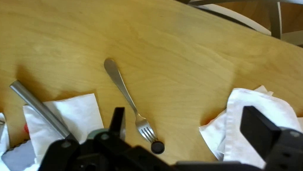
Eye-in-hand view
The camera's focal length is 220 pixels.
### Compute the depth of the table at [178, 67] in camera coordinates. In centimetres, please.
43.9 cm from the camera.

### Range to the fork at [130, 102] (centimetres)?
Close to 45.5 cm.

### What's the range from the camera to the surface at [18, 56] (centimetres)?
Maybe 42.6 cm.

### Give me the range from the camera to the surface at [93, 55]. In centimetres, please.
The camera is 43.0 cm from the surface at [93, 55].

